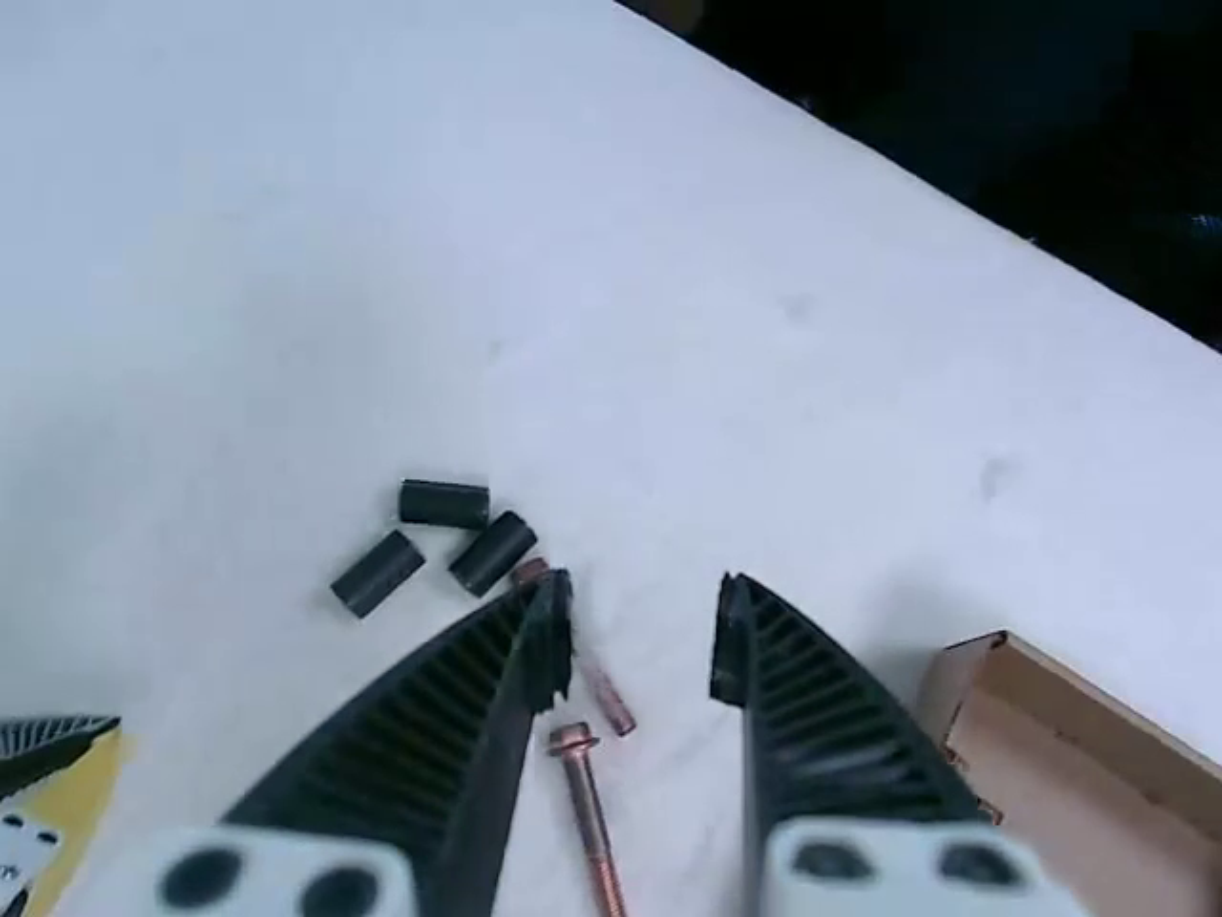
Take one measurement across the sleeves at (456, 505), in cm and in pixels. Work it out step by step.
Physical span ≈ 3.5 cm
Endpoints: (398, 500), (489, 509)
Apparent span = √((489 − 398)² + (509 − 500)²) = 91 px
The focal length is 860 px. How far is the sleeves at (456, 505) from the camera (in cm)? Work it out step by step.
Distance = focal length × physical span / apparent span = 860 × 3.5 / 91 = 33.1 cm
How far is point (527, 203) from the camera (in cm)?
39.2
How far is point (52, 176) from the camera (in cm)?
37.5
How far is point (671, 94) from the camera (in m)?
0.418
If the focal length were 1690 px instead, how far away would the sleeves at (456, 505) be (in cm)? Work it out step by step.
Distance = focal length × physical span / apparent span = 1690 × 3.5 / 91 = 65.0 cm
